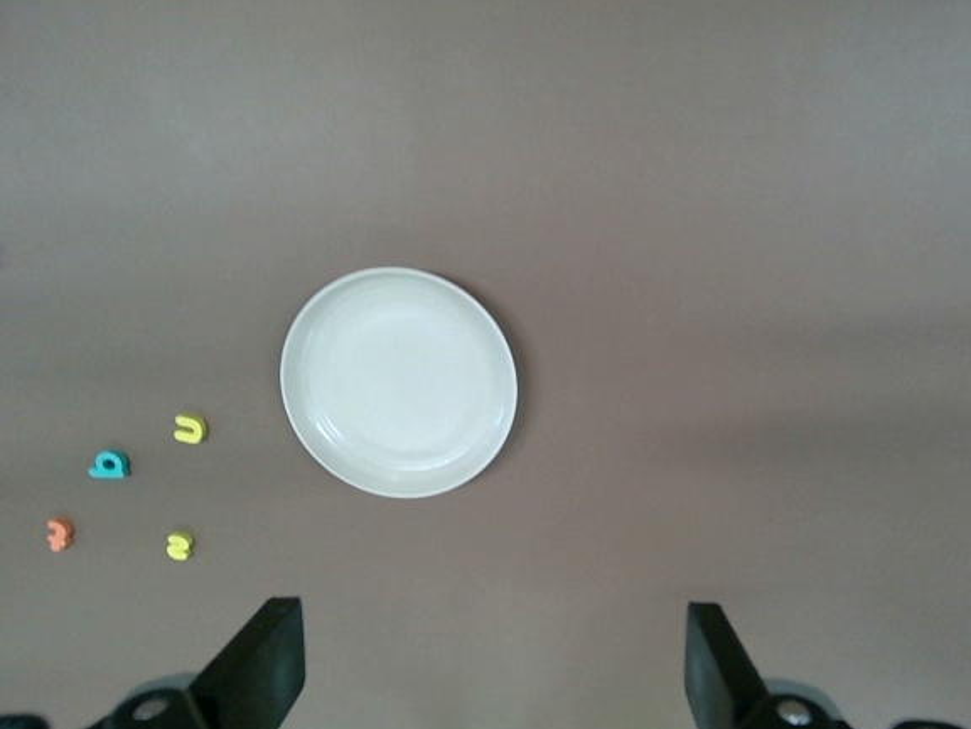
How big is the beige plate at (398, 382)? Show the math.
Physical span ~ 20.1 cm
Edges: (280, 383), (518, 383)
Apparent span = 518 - 280 = 238 px
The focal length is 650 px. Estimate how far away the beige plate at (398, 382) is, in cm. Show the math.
Distance = focal length * physical span / apparent span = 650 * 20.1 / 238 = 54.9 cm
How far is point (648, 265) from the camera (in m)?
0.534
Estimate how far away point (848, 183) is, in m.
0.512
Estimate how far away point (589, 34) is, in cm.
48.9
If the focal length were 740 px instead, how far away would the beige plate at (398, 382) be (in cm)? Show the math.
Distance = focal length * physical span / apparent span = 740 * 20.1 / 238 = 62.5 cm
